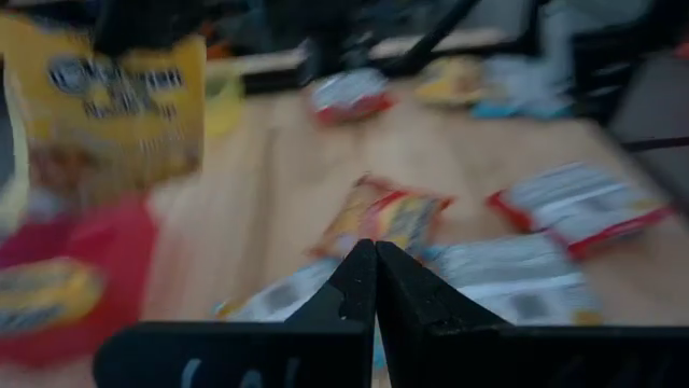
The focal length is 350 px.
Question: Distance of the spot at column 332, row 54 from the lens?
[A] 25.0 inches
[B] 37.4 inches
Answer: A

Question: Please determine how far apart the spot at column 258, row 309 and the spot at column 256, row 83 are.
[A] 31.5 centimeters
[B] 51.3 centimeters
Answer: B

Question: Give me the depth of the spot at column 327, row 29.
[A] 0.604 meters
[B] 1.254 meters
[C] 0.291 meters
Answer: A

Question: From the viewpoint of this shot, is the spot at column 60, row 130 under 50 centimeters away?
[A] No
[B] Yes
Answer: B

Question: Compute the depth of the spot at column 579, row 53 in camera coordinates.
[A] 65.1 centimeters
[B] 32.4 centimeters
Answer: A

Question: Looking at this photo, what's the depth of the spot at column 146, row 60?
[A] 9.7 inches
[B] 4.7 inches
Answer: A

